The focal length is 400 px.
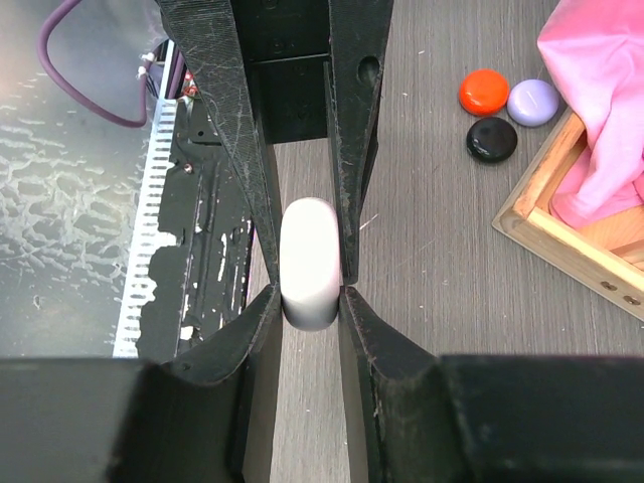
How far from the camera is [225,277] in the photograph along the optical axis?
1.322ft

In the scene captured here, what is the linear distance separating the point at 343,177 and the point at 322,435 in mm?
297

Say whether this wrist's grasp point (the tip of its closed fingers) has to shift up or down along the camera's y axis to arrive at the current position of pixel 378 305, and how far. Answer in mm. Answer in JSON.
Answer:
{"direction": "down", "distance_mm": 40}

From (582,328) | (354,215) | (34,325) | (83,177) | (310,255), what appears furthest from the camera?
(83,177)

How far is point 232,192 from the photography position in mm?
423

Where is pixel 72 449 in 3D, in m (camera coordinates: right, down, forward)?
(-0.018, 0.015, 0.029)

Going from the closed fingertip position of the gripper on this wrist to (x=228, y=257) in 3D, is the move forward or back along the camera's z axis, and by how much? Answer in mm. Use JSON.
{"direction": "forward", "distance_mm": 258}

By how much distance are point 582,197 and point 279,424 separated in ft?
1.124

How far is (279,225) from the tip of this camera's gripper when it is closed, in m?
0.028

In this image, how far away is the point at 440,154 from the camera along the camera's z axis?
41.3cm

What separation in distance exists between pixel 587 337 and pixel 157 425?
0.421 metres

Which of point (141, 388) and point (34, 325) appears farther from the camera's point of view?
point (34, 325)

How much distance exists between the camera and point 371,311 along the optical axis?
112 millimetres

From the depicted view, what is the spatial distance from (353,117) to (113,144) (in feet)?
1.315

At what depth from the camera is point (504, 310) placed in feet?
1.224

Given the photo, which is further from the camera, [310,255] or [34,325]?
[34,325]

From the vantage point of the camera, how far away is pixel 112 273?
413mm

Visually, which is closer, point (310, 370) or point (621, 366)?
point (621, 366)

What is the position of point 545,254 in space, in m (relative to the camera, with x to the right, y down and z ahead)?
(0.214, 0.007, 0.366)

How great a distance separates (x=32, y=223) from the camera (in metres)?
0.433

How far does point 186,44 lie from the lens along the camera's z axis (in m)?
0.124

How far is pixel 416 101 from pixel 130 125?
0.961ft

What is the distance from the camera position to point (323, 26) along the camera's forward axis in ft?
0.467

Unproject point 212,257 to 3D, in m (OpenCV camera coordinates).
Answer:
(-0.107, 0.011, 0.408)

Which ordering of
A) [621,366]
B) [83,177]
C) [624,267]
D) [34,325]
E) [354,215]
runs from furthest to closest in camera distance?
[83,177], [34,325], [624,267], [354,215], [621,366]

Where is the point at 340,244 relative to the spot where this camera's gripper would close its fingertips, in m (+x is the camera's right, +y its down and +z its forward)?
(0.011, -0.019, 0.005)

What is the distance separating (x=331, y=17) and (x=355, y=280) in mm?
94
